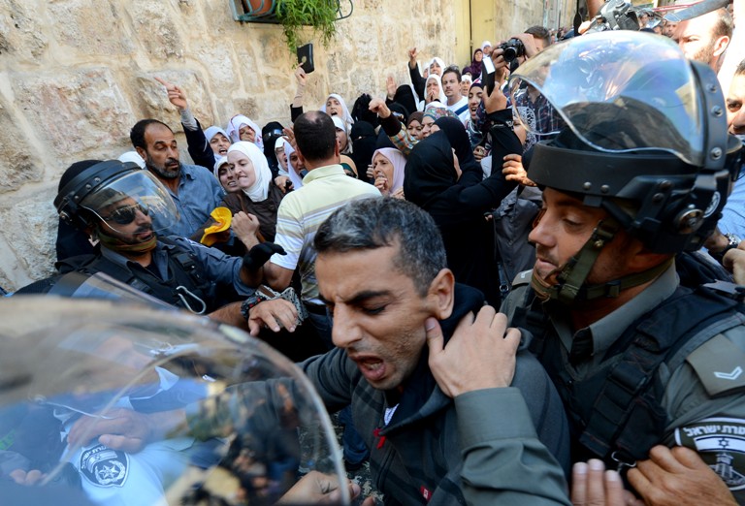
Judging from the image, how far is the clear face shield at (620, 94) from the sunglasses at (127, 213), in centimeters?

About 105.6cm, straight-line.

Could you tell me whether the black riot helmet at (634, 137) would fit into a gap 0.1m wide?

No

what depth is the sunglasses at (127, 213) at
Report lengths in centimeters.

I'd say 112.1cm.

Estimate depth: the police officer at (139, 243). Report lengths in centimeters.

Looks like 113.9cm.

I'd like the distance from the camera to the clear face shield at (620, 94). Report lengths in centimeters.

About 64.6cm.

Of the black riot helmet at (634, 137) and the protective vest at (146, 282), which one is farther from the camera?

The protective vest.

